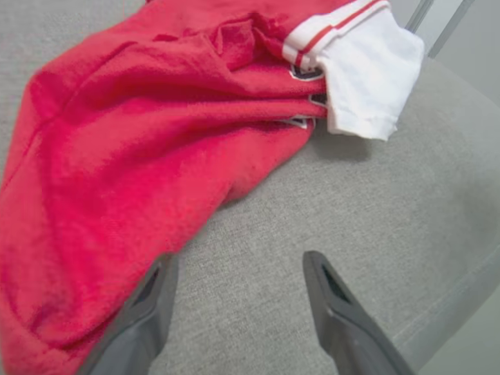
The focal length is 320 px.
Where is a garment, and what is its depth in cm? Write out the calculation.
Pixel: (152, 136)
Endpoints: (62, 55), (218, 206)
Size in the image = sqrt((218 - 62)^2 + (206 - 55)^2) = 217 px
Real size: about 9.4 cm
Depth = focal length * real size / size in the image = 320 * 9.4 / 217 = 13.9 cm
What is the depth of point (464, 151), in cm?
29.2
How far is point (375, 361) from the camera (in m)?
0.068
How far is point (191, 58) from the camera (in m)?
0.140
